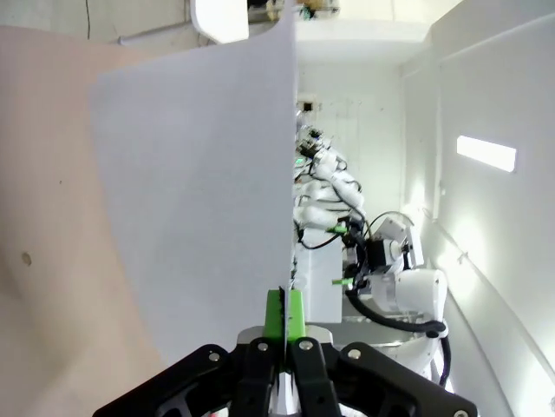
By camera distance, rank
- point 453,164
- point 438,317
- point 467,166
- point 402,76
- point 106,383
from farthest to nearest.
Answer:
point 402,76 > point 453,164 > point 467,166 > point 438,317 > point 106,383

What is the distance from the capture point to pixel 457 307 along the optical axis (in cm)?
296.6

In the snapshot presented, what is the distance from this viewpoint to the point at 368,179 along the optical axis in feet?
16.766

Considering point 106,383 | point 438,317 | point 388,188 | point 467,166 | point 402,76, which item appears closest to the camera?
point 106,383

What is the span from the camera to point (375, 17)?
348.5 cm

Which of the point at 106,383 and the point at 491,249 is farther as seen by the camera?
the point at 491,249

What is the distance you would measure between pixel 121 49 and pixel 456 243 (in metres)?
3.558

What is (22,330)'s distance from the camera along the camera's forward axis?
226 mm

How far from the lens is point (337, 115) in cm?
489.2

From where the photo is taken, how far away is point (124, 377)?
0.393m

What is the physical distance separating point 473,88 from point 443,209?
158.9 centimetres

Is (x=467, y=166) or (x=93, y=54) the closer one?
(x=93, y=54)

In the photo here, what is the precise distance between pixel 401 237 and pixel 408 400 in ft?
1.801

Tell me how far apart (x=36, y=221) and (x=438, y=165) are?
3.944 meters

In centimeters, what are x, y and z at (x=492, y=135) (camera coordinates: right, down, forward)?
(182.7, -64.7, 213.5)

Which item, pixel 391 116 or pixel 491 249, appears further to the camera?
pixel 391 116

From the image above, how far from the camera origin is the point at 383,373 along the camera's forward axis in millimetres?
83

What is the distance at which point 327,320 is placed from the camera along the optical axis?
2.389 meters

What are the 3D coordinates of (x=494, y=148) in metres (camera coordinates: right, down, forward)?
(1.827, -0.526, 2.129)

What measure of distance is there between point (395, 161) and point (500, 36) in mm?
3305

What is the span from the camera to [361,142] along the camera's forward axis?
496.6 cm

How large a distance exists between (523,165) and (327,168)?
4.942 ft

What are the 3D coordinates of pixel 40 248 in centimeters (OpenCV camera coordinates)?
(-25.1, 3.8, 26.7)
